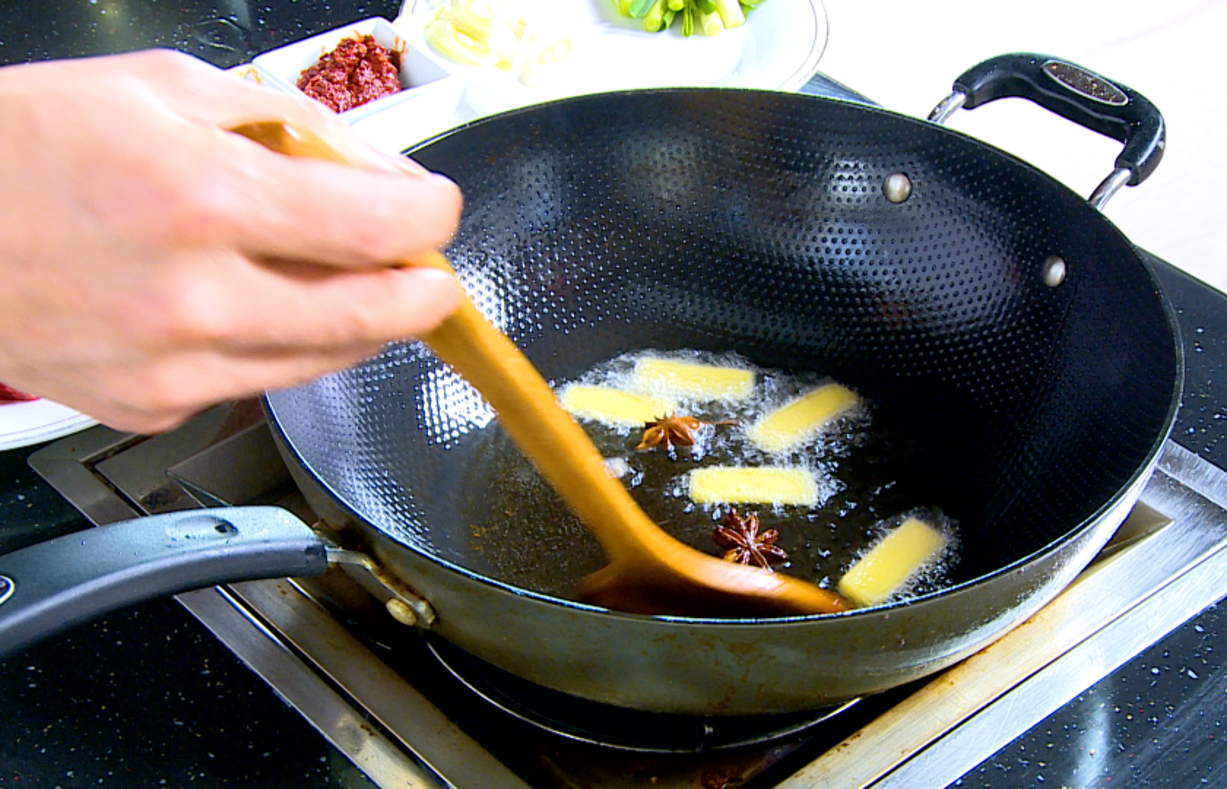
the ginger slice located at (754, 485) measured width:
1.4cm.
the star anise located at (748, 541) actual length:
2.9cm.
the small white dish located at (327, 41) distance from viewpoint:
73.2cm.
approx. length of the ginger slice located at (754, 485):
5.0cm.
